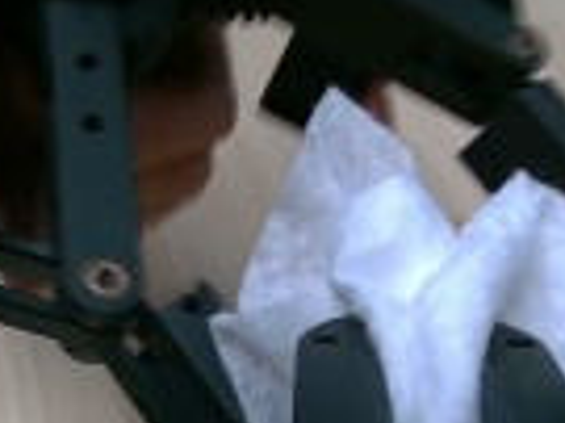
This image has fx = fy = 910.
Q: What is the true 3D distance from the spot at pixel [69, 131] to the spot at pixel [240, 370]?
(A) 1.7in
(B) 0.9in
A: A
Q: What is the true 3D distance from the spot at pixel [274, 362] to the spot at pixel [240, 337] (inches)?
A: 0.4in
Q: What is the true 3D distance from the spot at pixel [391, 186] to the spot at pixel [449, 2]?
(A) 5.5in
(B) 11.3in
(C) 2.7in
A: C
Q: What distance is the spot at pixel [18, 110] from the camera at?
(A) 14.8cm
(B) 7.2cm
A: A
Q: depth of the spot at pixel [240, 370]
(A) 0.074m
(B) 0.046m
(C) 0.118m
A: C
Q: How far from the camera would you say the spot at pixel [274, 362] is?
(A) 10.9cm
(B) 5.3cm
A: A
